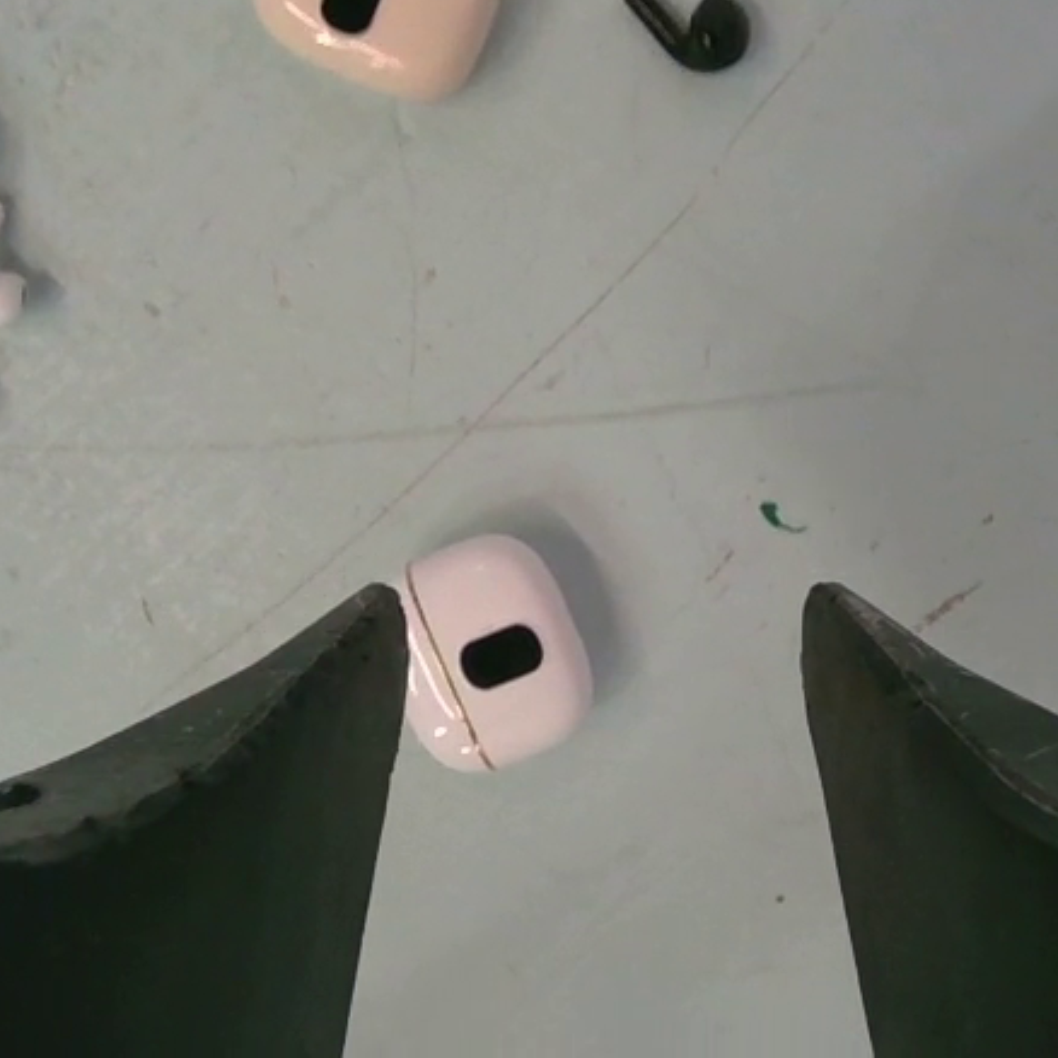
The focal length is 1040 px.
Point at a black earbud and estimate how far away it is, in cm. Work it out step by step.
Location: (704, 44)
Edge pixels: (645, 24), (748, 37)
Apparent size = sqrt((748 - 645)**2 + (37 - 24)**2) = 104 px
Real size ~ 2.4 cm
Depth = focal length * real size / apparent size = 1040 * 2.4 / 104 = 24.0 cm
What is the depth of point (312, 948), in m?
0.101
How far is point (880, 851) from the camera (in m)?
0.104
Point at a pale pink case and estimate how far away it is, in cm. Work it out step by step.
Location: (498, 653)
Edge pixels: (445, 548), (523, 756)
Apparent size = sqrt((523 - 445)**2 + (756 - 548)**2) = 222 px
Real size ~ 5.1 cm
Depth = focal length * real size / apparent size = 1040 * 5.1 / 222 = 23.9 cm
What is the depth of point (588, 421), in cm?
25.5
